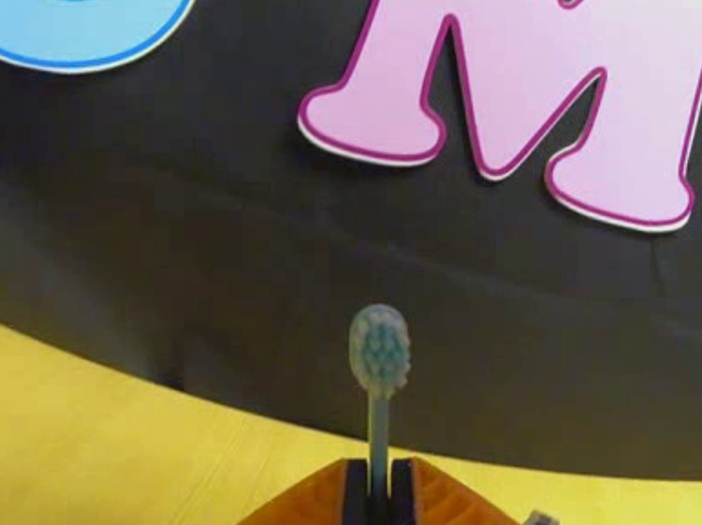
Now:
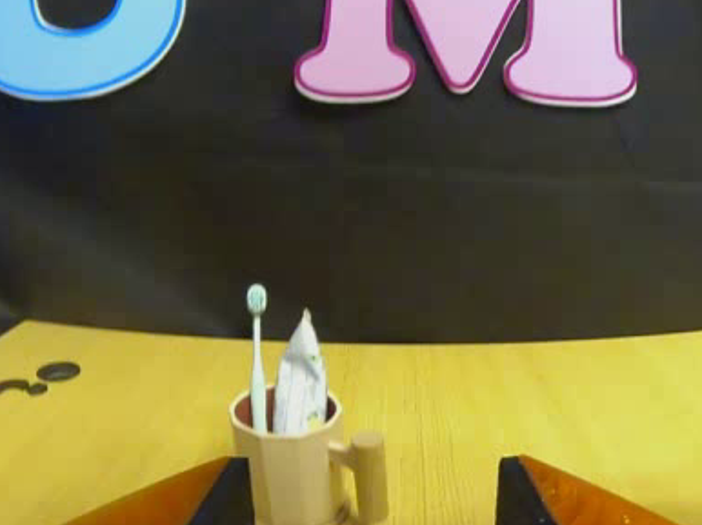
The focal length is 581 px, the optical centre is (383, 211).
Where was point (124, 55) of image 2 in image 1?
[112, 34]
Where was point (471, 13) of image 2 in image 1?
[528, 87]
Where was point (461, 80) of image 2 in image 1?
[495, 165]
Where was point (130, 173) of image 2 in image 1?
[82, 174]
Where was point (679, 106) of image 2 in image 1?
out of view
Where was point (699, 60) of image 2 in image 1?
out of view
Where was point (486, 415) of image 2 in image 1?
out of view
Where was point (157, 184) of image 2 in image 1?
[108, 195]
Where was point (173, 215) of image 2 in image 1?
[117, 234]
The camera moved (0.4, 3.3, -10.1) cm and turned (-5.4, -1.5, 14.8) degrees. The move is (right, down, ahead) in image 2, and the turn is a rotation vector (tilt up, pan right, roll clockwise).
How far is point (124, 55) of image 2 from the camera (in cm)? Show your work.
Same point in image 1: (112, 34)
Lens distortion: too large to triangulate
Depth ≈ 53.5 cm
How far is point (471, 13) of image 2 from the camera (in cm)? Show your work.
Same point in image 1: (528, 87)
Lens distortion: too large to triangulate
Depth ≈ 54.4 cm
